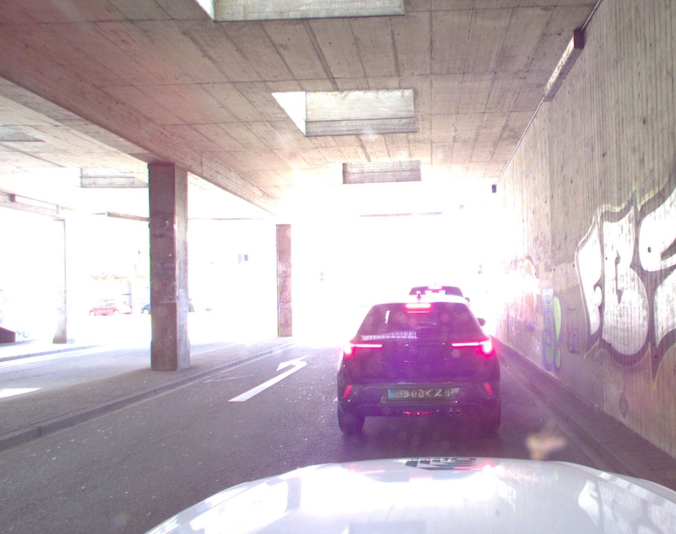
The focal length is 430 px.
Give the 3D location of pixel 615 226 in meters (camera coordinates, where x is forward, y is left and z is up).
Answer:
(4.26, -3.05, 0.46)

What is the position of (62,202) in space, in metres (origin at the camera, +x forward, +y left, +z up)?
(17.41, 8.92, 2.06)

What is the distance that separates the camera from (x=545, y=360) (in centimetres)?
726

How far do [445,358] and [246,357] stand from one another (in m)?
7.50

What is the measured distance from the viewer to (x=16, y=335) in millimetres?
18572

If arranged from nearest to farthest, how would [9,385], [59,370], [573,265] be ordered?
[573,265] < [9,385] < [59,370]

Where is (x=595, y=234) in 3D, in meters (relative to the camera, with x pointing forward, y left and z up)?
(4.89, -3.22, 0.41)

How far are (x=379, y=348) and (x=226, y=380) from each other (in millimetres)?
4936

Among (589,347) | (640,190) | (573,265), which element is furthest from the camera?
(573,265)

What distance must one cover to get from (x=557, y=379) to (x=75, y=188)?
47.8 feet

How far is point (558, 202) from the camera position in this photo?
6429 millimetres

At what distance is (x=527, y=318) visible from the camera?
28.7 feet

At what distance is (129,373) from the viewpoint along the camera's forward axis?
940 cm

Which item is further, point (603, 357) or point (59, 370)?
point (59, 370)

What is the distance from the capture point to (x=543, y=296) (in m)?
7.39

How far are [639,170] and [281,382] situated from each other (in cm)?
655

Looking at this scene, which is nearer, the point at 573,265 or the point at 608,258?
the point at 608,258

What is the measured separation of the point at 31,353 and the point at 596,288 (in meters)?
16.3

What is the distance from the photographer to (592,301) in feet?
16.2

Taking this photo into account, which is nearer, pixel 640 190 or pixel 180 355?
pixel 640 190

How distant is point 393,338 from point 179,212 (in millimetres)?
6614

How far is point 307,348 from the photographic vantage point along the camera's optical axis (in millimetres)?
13170

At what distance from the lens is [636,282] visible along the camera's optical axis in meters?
3.80
